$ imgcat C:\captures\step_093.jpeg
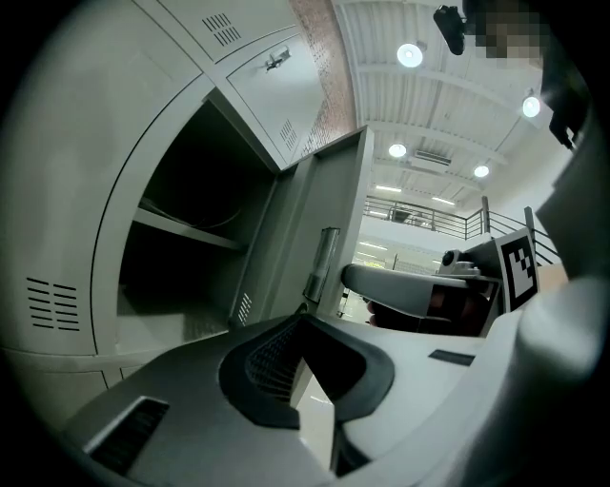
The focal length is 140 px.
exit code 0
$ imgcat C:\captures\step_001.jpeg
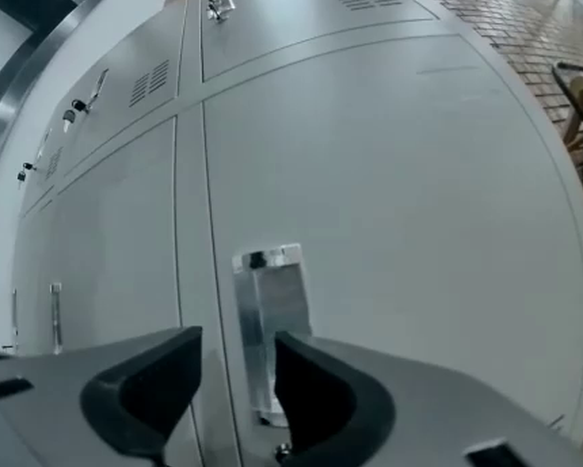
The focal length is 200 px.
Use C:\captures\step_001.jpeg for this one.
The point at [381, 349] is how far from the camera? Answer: 10.0 cm
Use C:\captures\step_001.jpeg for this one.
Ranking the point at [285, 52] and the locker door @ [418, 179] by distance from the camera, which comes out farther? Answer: The point at [285, 52]
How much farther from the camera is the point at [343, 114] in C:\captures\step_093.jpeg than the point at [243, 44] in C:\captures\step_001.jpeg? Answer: 190.7 cm
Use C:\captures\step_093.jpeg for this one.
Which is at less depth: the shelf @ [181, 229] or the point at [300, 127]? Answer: The shelf @ [181, 229]
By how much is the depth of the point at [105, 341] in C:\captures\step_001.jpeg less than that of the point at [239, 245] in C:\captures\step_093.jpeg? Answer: 21.6 cm
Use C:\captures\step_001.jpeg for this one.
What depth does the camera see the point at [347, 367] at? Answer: 6.9 cm
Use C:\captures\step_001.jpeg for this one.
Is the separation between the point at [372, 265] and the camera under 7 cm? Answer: No
